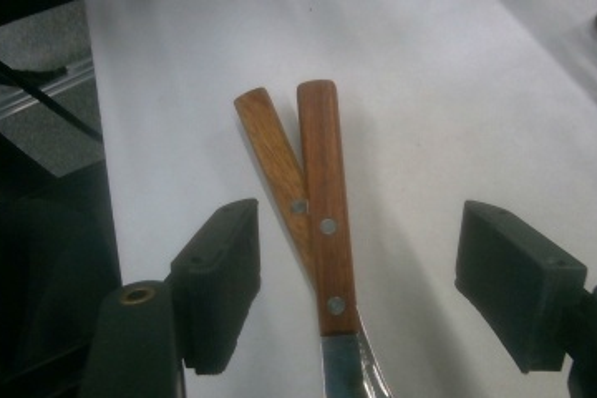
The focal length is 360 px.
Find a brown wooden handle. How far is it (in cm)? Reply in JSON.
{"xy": [317, 106], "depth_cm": 14.3}
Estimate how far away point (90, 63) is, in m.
1.138
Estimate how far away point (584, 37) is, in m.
0.166
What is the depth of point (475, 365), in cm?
12.5
